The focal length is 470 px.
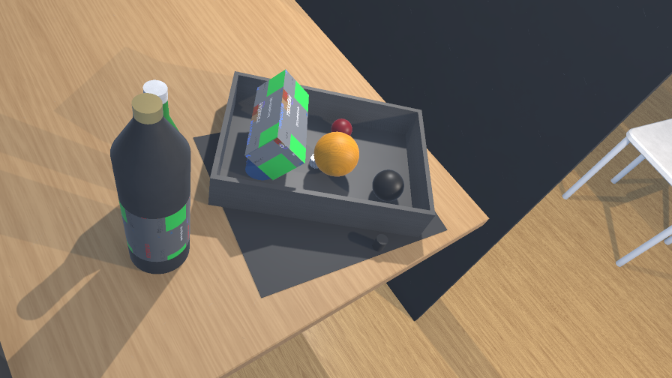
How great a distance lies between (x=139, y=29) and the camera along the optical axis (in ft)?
3.309

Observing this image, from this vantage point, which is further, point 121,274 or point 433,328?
point 433,328

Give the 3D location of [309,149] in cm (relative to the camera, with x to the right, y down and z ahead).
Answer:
(-5.2, -7.7, 92.3)

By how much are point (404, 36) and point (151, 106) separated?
0.920m

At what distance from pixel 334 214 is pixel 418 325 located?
1.038 meters

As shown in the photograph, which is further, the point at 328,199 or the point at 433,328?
the point at 433,328

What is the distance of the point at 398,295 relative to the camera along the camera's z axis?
172.7cm

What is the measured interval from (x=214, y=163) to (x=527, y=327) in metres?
1.515

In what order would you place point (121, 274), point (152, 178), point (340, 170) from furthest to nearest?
point (340, 170)
point (121, 274)
point (152, 178)

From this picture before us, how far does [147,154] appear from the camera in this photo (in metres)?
0.512

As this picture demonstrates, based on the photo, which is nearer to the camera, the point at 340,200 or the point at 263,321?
the point at 263,321

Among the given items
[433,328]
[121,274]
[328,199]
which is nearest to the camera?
[121,274]

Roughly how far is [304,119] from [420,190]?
9.85 inches

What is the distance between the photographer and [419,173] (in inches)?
35.13

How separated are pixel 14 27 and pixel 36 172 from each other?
37.0cm

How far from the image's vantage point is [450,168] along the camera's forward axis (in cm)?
129.5

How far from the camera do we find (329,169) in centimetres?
83.8

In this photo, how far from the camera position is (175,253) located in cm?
67.9

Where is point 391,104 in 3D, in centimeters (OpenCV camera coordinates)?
(11.1, -17.0, 95.2)

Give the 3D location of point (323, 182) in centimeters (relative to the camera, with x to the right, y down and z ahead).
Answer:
(-2.3, -1.2, 88.3)

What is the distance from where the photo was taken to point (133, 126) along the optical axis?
0.501 m

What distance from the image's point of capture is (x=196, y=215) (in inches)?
30.69

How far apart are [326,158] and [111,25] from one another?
56.8cm
